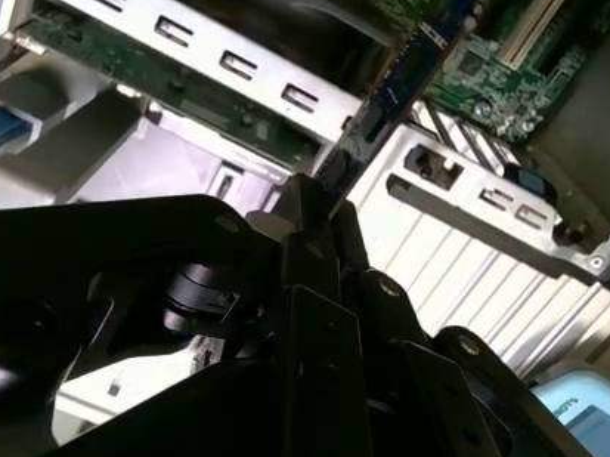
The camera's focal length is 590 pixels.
For the spot at pixel x=343, y=238 and the spot at pixel x=533, y=117, which is farther from the camera? -> The spot at pixel x=533, y=117.
Give an estimate of the distance between the spot at pixel x=105, y=435 and the spot at pixel x=550, y=120. -> Around 33.8 cm.
I want to know how far the spot at pixel x=533, y=117 is from the spot at pixel x=343, y=238. -> Around 25.5 cm.
What's the distance between the spot at pixel x=11, y=346 and the spot at pixel x=214, y=327? -> Around 4.5 cm.
What's the range from the camera to the spot at pixel x=550, y=120? -> Around 34.6 cm.
Does the spot at pixel x=214, y=327 lie beyond 6 cm of the camera? -> Yes.
